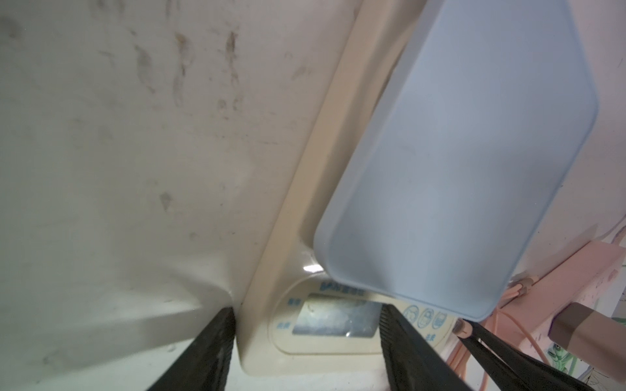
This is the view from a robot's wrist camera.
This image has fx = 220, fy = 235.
Up-down offset from the TCP line to the scale at (x=285, y=341), per the wrist camera (inches)?

down: 0.2

Sideways distance, fingertips to the scale at (x=285, y=341) (inches)?

left: 0.4

